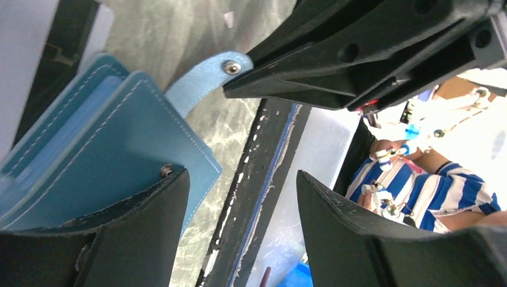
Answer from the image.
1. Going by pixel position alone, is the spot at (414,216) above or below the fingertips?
Below.
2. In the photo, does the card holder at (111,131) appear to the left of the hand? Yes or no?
Yes.
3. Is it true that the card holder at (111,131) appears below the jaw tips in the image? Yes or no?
No.
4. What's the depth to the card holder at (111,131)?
10.0 cm.
